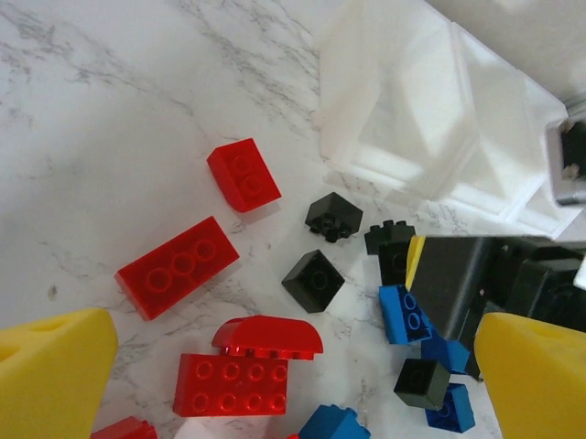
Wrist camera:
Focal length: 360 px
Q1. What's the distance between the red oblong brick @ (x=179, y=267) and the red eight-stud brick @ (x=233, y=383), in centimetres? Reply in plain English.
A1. From the red oblong brick @ (x=179, y=267) to the red eight-stud brick @ (x=233, y=383) it is 7.3 centimeters.

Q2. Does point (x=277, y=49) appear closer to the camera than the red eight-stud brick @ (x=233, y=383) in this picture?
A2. no

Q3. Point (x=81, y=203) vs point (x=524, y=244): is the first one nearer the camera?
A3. no

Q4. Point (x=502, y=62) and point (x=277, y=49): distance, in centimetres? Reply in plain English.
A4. Point (x=502, y=62) and point (x=277, y=49) sit about 26.6 centimeters from each other.

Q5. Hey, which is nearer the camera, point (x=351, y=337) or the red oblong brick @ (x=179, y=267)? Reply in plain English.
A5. Of the red oblong brick @ (x=179, y=267) and point (x=351, y=337), the one nearer the lens is the red oblong brick @ (x=179, y=267).

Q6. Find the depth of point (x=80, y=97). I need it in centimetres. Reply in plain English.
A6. From the lens, point (x=80, y=97) is about 22.3 centimeters away.

